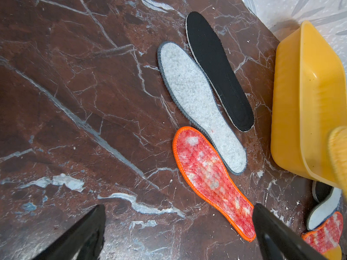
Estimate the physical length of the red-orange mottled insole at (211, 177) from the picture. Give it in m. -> 0.238 meters.
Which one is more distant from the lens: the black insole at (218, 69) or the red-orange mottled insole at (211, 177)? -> The black insole.
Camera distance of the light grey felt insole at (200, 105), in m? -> 0.256 meters.
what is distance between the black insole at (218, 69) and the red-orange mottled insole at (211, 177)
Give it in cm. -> 19.2 centimeters.
